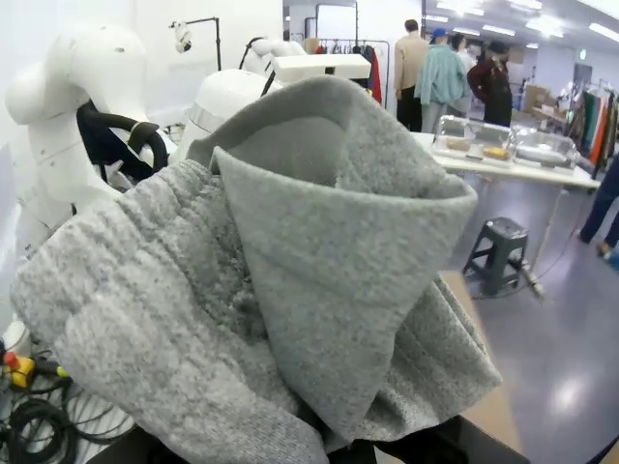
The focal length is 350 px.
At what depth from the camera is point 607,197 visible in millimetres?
2122

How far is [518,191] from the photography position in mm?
3453

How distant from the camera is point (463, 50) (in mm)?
3484

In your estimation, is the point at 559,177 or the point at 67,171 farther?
the point at 559,177

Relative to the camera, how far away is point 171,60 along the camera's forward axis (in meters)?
2.147

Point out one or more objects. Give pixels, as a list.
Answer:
- pants [291,291]

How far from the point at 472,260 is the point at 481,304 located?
363 millimetres

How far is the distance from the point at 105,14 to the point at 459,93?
12.731ft

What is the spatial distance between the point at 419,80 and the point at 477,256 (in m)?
2.119

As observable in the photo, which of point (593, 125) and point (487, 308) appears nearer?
point (487, 308)

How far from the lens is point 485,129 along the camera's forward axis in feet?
5.387

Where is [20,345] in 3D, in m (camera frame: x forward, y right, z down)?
(0.693, -0.793, 0.286)

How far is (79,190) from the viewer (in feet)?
1.969

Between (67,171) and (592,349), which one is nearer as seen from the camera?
(67,171)

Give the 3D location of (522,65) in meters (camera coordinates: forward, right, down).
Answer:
(4.916, 3.832, -3.174)

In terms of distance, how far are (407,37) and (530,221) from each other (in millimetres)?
2453

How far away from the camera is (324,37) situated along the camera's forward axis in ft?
15.645

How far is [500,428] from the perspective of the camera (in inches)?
18.83
